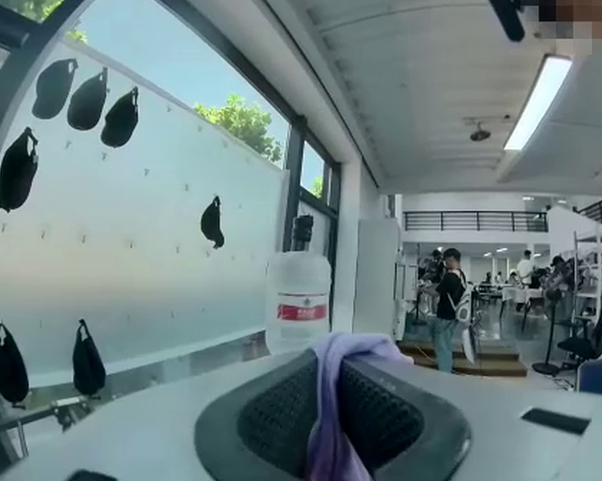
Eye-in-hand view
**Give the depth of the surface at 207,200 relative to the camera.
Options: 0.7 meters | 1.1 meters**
1.1 meters

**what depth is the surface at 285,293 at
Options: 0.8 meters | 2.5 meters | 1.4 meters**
0.8 meters

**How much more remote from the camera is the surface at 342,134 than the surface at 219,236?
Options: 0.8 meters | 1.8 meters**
0.8 meters

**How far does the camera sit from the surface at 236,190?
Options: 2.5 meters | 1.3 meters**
1.3 meters

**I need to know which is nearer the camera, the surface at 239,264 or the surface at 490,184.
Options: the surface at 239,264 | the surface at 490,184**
the surface at 239,264

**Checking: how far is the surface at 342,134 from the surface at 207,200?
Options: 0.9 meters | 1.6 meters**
1.6 meters

